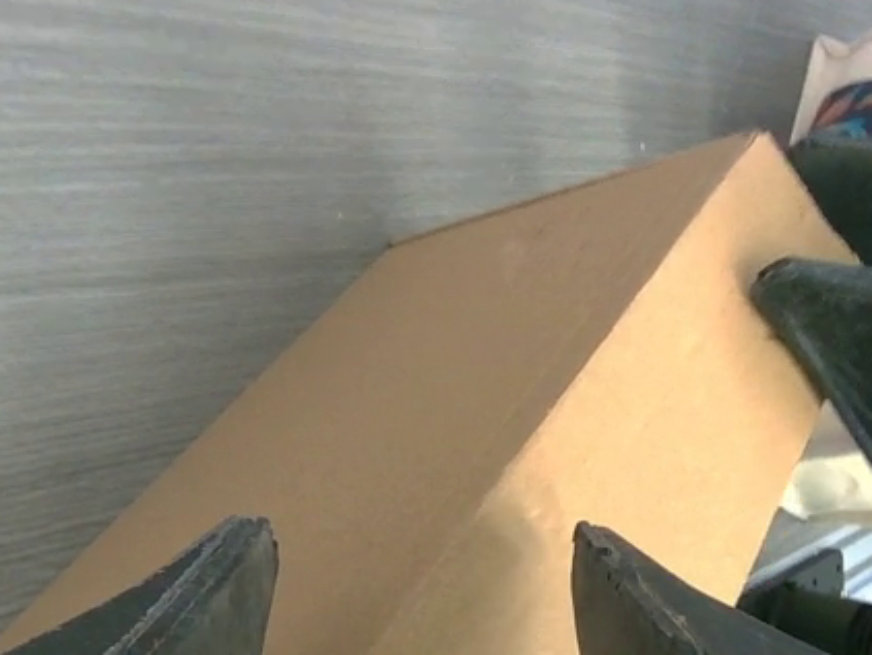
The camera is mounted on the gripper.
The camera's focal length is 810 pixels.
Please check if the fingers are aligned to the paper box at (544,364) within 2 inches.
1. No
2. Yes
2
